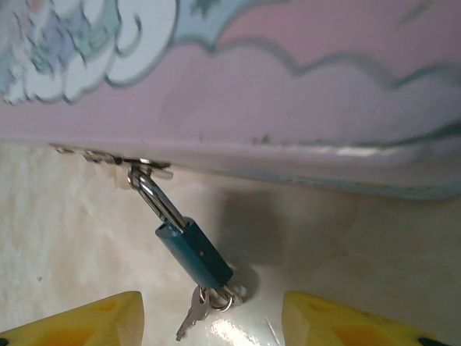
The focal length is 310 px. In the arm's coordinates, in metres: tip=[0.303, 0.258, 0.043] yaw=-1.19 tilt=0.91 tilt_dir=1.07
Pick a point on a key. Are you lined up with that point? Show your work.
Key: pixel (198, 312)
Where the gripper would land if lowered straight down: (260, 297)
Gap right in the image ≈ -0.030 m
Gap up in the image ≈ -0.008 m
Image right, in the arm's axes = (cos(yaw), sin(yaw)) = (cos(-1.19), sin(-1.19)) = (0.372, -0.928)
Image up, in the arm's axes = (-sin(yaw), cos(yaw)) = (0.928, 0.372)
Move = gap right × image right + gap up × image up = -0.030 × (0.372, -0.928) + (-0.008) × (0.928, 0.372) = (-0.019, 0.025) m
Target = tip + move = (0.303, 0.258) + (-0.019, 0.025) = (0.284, 0.283) m
Distance to move = √((-0.019)² + 0.025²) = 0.031 m
Lined up (within 0.02 m)? 0.031 ≥ 0.02, so no
